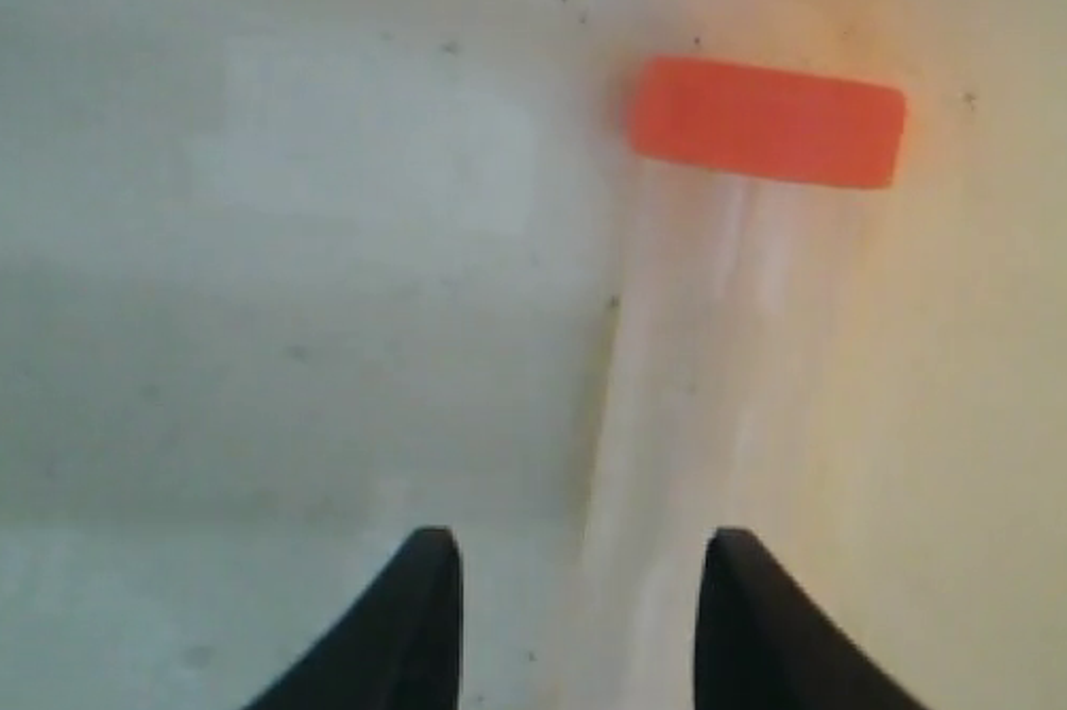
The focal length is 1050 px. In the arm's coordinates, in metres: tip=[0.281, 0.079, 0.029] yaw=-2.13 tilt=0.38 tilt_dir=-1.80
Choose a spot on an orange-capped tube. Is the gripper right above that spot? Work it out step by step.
Orange-capped tube: pixel (662, 396)
Spot straight below the gripper: (506, 502)
Error right in the picture: about 0.023 m
Error up in the picture: about 0.013 m
Picture right, in the arm's axes = (cos(yaw), sin(yaw)) = (cos(-2.13), sin(-2.13)) = (-0.531, -0.848)
Picture up, in the arm's axes = (-sin(yaw), cos(yaw)) = (0.848, -0.531)
Move = error right * picture right + error up * picture up = 0.023 * (-0.531, -0.848) + 0.013 * (0.848, -0.531) = (-0.001, -0.026) m
Goal = tip + move = (0.281, 0.079) + (-0.001, -0.026) = (0.280, 0.053) m
Length of the move = sqrt((-0.001)^2 + (-0.026)^2) = 0.026 m
Lined up (within 0.02 m)? 0.026 >= 0.02, so no
